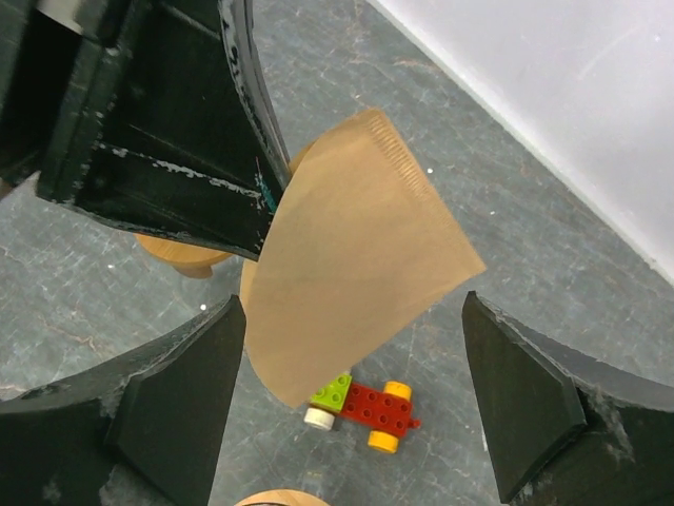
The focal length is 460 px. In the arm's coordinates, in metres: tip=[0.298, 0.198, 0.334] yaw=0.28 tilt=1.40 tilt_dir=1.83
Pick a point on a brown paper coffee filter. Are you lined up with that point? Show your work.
Brown paper coffee filter: at (368, 253)
Spot straight below the gripper: (339, 350)
Error right in the image: about 0.007 m
Error up in the image: about 0.024 m
Image right, in the arm's axes = (cos(yaw), sin(yaw)) = (cos(0.28), sin(0.28)) = (0.961, 0.276)
Image up, in the arm's axes = (-sin(yaw), cos(yaw)) = (-0.276, 0.961)
Move = error right * image right + error up * image up = 0.007 * (0.961, 0.276) + 0.024 * (-0.276, 0.961) = (0.000, 0.025) m
Goal = tip + move = (0.298, 0.198) + (0.000, 0.025) = (0.298, 0.223) m
Length of the move = sqrt(0.000^2 + 0.025^2) = 0.025 m
Lined up (within 0.02 m)? 0.025 >= 0.02, so no
